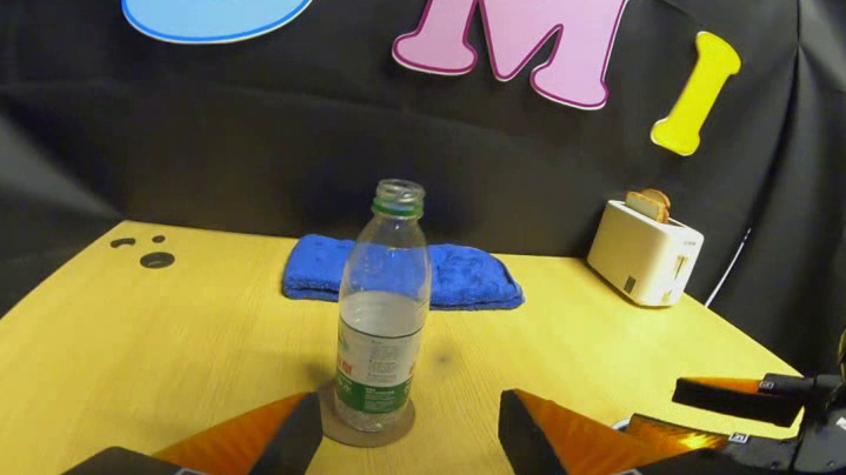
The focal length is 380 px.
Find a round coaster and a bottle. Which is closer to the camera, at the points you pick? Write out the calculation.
Round coaster: pixel (344, 434), depth ≈ 25.0 cm
Bottle: pixel (385, 281), depth ≈ 21.7 cm
Compare the depths: 21.7 < 25.0
Closer: bottle
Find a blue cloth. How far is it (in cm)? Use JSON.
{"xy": [474, 283], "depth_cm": 49.5}
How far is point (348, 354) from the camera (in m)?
0.233
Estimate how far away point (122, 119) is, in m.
0.398
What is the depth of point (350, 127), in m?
0.486
